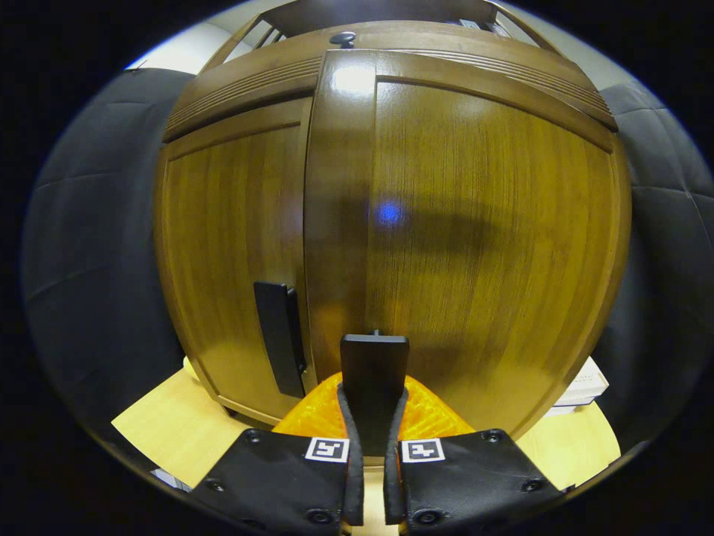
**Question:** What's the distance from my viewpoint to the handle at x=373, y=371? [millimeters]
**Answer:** about 103 mm

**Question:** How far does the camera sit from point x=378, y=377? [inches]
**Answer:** about 4.1 in

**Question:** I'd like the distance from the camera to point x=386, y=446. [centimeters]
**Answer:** about 6.2 cm

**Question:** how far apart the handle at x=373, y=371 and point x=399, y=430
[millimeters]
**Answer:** about 36 mm

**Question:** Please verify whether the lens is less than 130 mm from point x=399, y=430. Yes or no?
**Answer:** yes

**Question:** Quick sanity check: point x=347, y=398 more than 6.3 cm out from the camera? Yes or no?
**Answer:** yes

